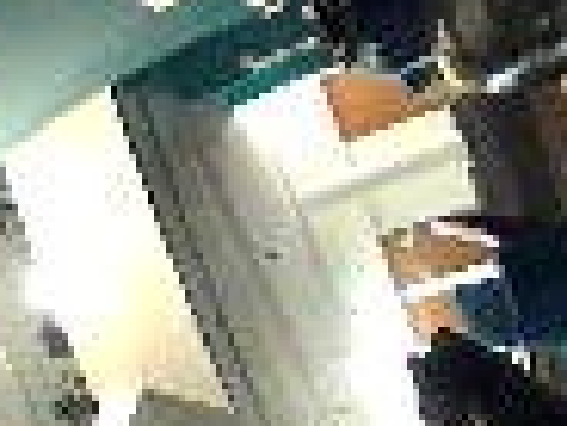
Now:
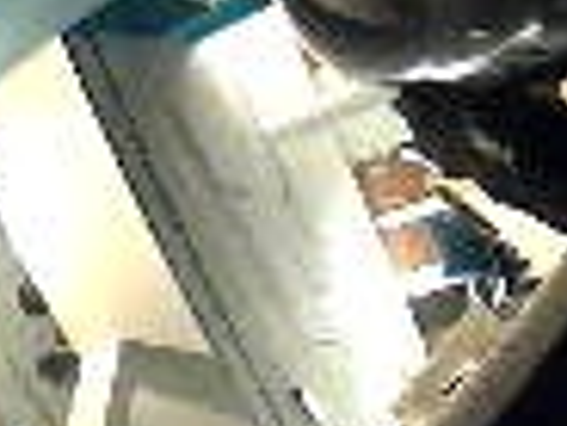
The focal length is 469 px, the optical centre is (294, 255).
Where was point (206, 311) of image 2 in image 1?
[227, 369]
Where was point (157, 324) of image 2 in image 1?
[178, 377]
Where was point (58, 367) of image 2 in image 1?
[75, 411]
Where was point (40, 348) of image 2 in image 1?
[58, 390]
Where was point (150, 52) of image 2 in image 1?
[195, 112]
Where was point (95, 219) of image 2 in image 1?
[127, 267]
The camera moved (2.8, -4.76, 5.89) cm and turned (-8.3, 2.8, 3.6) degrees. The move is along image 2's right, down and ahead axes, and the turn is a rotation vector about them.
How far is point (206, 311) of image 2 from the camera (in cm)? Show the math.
Same point in image 1: (227, 369)
Lens distortion: small
Without the rotation = (227, 369) rotated by (8.3, -2.8, -3.6) degrees = (210, 304)
Parallax in y = 304 − 311 = -7 px, too small to triangulate
Estimated depth ≈ 377.3 cm
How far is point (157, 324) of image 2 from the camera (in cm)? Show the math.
Same point in image 1: (178, 377)
Lens distortion: small
Without the rotation = (178, 377) rotated by (8.3, -2.8, -3.6) degrees = (163, 315)
Parallax in y = 315 − 324 = -9 px, too small to triangulate
Estimated depth ≈ 372.7 cm
